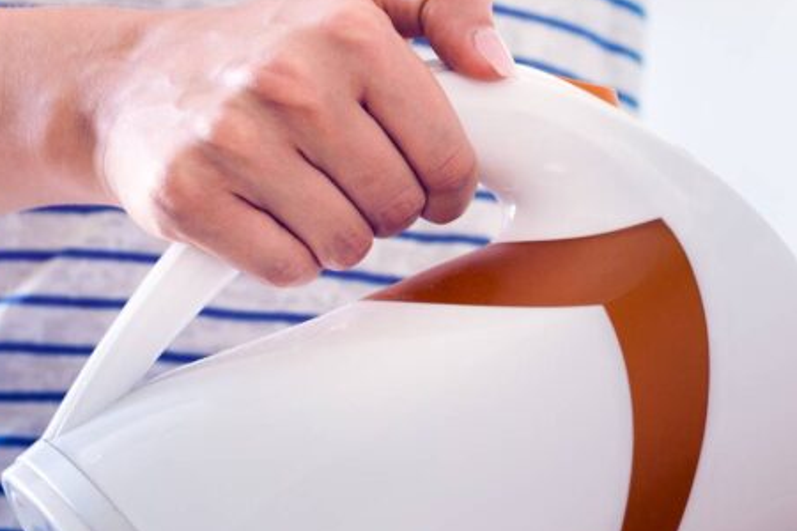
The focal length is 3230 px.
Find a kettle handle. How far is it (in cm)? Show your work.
Location: (516, 163)
Edge pixels: (45, 430), (631, 124)
Size in the image = √((631 - 45)² + (430 - 124)²) = 661 px
Physical size ≈ 20.3 cm
Distance = focal length × physical size / size in the image = 3230 × 20.3 / 661 = 99.2 cm
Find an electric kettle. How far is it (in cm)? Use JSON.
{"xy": [450, 491], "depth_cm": 96.3}
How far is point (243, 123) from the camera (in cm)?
95.5
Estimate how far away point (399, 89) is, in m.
0.961
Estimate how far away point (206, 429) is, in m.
0.950
